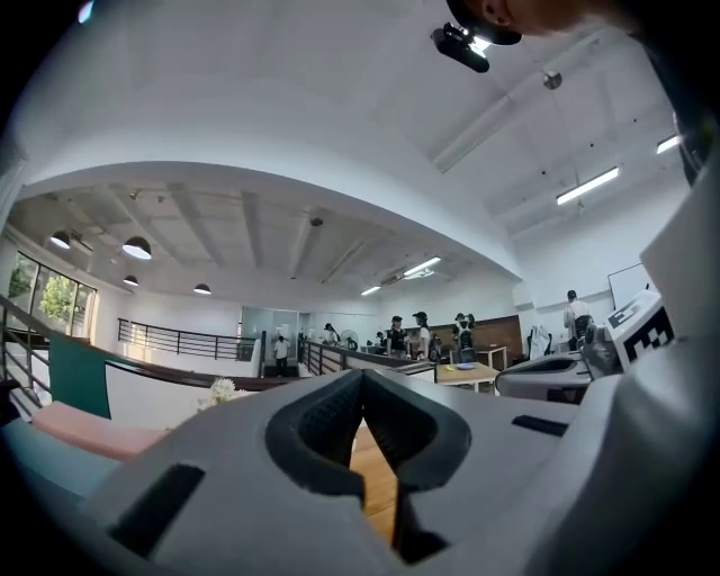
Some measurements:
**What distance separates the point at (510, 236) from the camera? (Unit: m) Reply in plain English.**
It's roughly 3.06 m from the lens.

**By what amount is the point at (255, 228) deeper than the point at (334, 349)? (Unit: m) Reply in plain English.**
Approximately 0.83 m.

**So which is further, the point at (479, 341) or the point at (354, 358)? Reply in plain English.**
My answer is the point at (479, 341).

